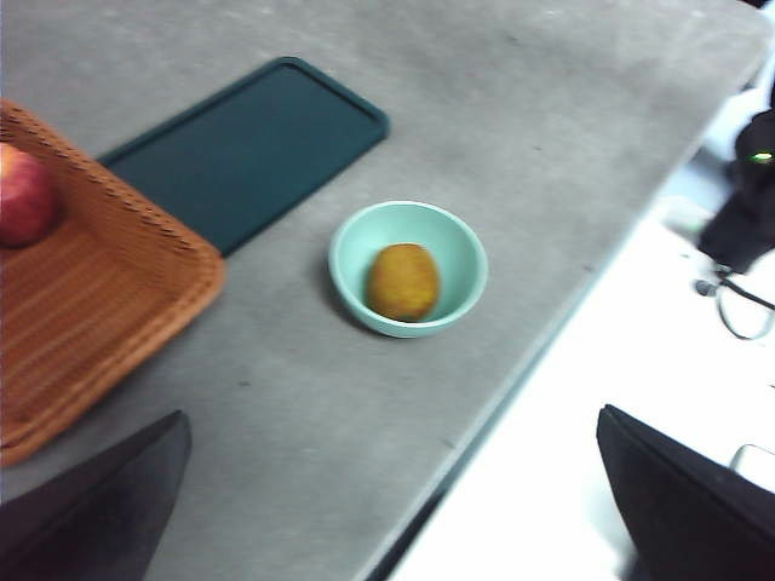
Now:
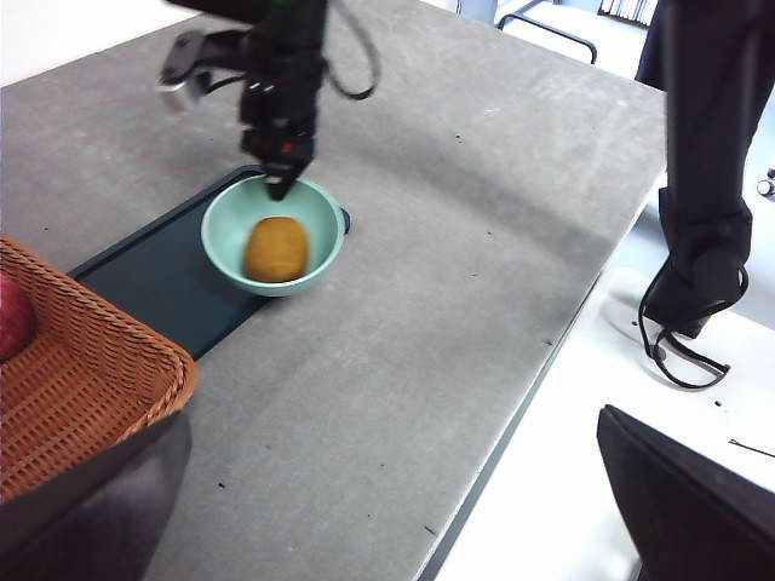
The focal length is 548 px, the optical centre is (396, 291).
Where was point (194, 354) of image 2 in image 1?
[224, 249]
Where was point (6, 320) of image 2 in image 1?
[33, 203]
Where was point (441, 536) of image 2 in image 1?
[459, 451]
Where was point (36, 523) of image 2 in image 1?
on the gripper
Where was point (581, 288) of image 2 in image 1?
[631, 215]
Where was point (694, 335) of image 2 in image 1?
[747, 274]
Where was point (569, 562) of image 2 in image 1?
[587, 488]
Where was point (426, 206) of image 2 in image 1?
[472, 115]
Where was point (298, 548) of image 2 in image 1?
[318, 450]
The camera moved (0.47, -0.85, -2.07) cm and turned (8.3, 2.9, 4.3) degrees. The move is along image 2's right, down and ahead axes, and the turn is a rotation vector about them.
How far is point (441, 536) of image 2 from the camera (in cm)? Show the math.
In image 1: (459, 451)
Lens distortion: small
Corrected for the turn = (459, 451) rotated by (-8.3, -2.9, -4.3) degrees = (449, 536)
Disparity in x = 449 - 441 = 8 px, too small to triangulate
Depth ≈ 40.8 cm
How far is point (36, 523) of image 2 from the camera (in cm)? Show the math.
In image 1: it moves with the camera, so can't triangulate
Depth ≈ 7.8 cm
